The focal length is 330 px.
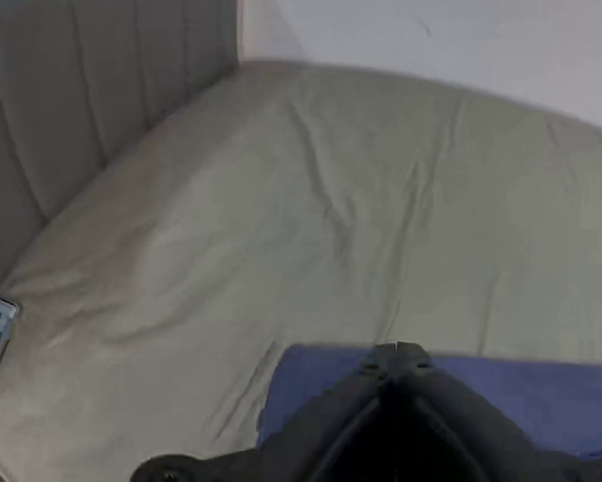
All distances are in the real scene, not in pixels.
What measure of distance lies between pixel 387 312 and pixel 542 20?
0.986m

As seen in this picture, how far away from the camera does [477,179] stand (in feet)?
1.650

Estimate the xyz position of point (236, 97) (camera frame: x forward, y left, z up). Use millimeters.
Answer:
(742, 169, 333)

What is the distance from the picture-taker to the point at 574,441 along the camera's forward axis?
0.197 meters

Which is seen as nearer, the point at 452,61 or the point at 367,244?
the point at 367,244

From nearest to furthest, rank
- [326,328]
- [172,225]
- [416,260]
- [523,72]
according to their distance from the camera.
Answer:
[326,328] < [416,260] < [172,225] < [523,72]

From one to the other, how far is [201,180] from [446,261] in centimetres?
38.1

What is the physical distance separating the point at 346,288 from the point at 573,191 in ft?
1.666

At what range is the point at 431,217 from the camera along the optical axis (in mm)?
437

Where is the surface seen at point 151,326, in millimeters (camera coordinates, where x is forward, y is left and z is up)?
(336, 165, -92)

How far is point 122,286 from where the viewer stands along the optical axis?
1.224ft

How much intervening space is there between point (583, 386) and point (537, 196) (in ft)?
1.184

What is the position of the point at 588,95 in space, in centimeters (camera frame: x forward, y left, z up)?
(72.2, -93.1, 48.5)

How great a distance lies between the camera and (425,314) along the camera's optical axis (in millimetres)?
333

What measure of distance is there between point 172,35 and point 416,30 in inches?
26.67

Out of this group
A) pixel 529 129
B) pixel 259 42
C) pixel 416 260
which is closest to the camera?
pixel 416 260

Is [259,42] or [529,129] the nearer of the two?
[529,129]

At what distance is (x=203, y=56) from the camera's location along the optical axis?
2.501ft

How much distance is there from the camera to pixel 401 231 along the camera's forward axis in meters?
0.420

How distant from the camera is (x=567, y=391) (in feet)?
0.780

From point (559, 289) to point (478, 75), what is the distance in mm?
798

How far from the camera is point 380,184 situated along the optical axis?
48.9cm
